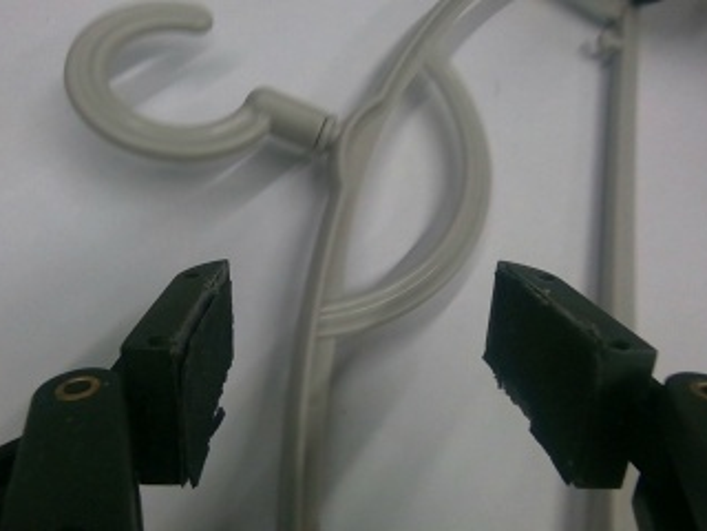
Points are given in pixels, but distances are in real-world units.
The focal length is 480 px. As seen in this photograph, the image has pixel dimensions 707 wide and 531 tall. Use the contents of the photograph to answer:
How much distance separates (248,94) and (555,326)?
139mm

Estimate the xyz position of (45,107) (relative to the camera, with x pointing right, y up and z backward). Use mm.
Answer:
(-104, 53, -154)

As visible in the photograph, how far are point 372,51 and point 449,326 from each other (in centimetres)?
11.9

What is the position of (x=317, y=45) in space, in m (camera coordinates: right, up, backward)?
(-0.015, 0.089, -0.193)

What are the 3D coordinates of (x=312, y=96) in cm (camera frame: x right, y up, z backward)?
(-1.6, 6.4, -18.0)

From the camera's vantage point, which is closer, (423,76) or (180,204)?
(180,204)

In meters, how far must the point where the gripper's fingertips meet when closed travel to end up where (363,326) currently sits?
0.031

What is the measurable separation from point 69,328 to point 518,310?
11.3cm

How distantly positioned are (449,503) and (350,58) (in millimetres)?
163

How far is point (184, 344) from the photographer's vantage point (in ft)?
0.227

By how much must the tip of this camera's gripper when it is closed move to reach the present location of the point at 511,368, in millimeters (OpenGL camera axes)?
(28, -12, 20)

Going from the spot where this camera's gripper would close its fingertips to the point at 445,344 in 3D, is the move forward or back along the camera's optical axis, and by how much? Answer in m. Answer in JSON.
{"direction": "forward", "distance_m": 0.033}

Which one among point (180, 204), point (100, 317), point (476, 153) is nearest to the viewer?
point (100, 317)

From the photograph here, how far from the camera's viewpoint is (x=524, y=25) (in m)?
0.228

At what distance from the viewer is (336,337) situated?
140 mm

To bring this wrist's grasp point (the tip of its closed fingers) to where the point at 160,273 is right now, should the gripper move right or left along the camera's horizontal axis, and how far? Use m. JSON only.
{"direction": "left", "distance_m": 0.058}

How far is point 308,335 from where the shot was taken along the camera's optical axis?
0.443ft

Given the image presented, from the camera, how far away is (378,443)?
12.9cm

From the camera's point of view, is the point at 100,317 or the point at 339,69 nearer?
the point at 100,317

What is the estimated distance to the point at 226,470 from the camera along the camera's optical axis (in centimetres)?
11.8

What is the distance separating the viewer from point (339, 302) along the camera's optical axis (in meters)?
0.145

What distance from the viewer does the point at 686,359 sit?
16.3 centimetres

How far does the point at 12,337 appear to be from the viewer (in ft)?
0.396

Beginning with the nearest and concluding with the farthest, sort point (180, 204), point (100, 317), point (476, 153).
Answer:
point (100, 317), point (180, 204), point (476, 153)

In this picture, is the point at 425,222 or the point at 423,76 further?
the point at 423,76

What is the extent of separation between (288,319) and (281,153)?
61 mm

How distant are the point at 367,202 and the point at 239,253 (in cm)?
4.7
